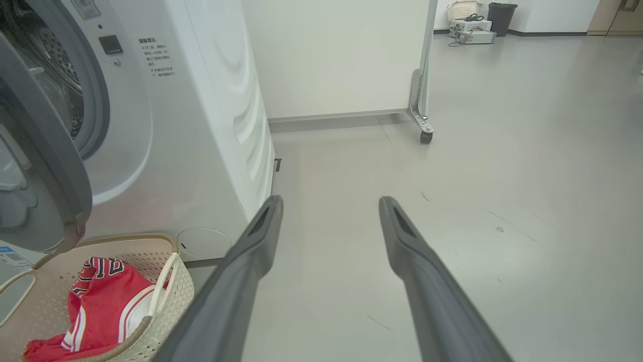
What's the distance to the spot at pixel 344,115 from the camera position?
about 0.950 m

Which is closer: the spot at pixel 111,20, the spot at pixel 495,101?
the spot at pixel 111,20

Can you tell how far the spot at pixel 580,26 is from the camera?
about 2.342 m

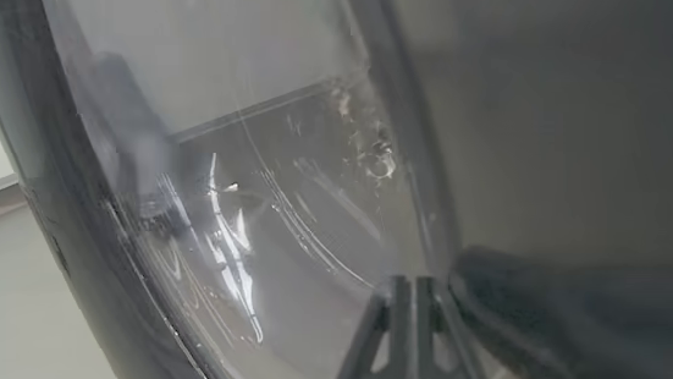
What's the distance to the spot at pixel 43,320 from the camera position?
about 0.757 m

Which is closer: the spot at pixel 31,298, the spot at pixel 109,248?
the spot at pixel 109,248

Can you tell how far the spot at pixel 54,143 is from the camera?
about 0.315 m

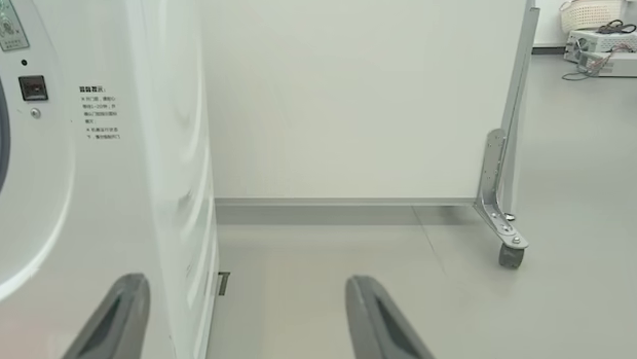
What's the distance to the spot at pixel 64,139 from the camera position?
about 0.393 m

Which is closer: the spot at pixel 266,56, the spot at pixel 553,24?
the spot at pixel 266,56

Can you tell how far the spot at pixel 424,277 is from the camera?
about 0.934 m

